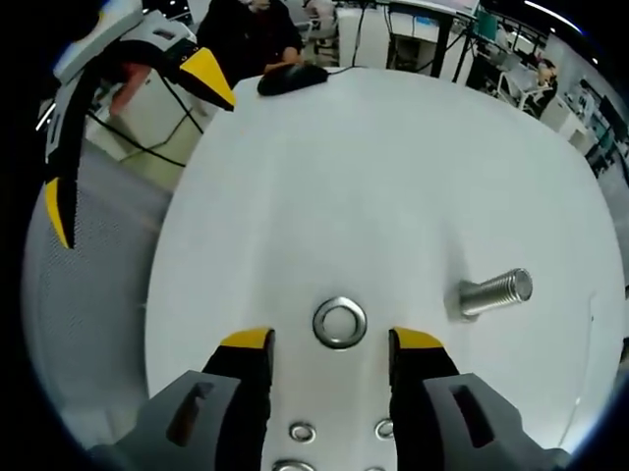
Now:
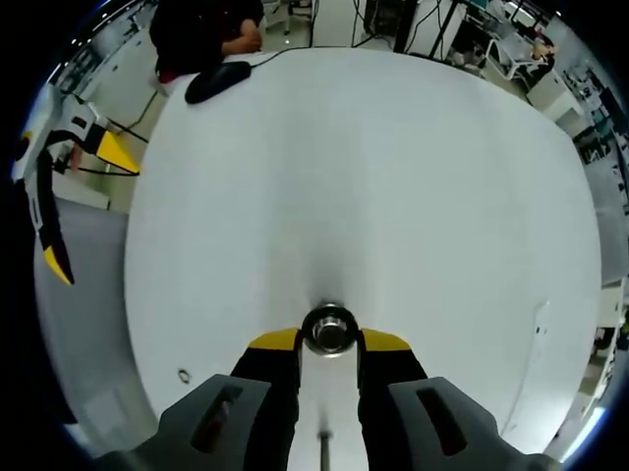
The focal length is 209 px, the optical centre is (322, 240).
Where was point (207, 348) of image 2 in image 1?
[304, 369]
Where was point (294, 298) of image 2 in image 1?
[433, 287]
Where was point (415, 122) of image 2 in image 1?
[484, 138]
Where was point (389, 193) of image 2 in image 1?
[487, 191]
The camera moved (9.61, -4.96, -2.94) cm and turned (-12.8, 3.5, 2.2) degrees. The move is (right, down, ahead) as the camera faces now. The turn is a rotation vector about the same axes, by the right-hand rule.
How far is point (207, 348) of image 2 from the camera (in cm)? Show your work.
Match in image 1: (304, 369)
Lens distortion: too large to triangulate
Estimated depth ≈ 16.2 cm
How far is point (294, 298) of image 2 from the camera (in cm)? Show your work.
Match in image 1: (433, 287)
Lens distortion: too large to triangulate
Estimated depth ≈ 17.1 cm
